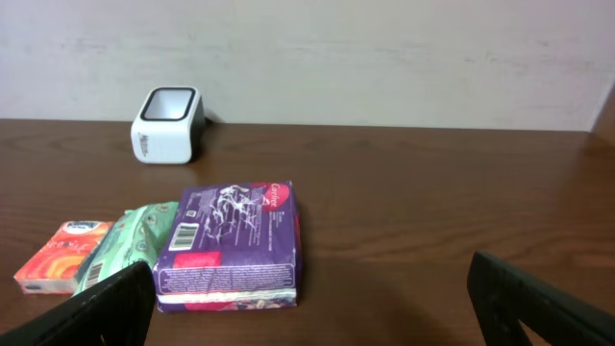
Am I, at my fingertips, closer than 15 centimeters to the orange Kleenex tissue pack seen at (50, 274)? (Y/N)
N

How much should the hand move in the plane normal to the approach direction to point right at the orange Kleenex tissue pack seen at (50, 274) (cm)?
left by 22.0 centimeters, down by 11.9 centimeters

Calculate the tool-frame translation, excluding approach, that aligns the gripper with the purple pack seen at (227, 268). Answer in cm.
left by 6.1 centimeters, down by 9.8 centimeters

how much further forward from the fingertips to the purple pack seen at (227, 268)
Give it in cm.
11.7 centimeters

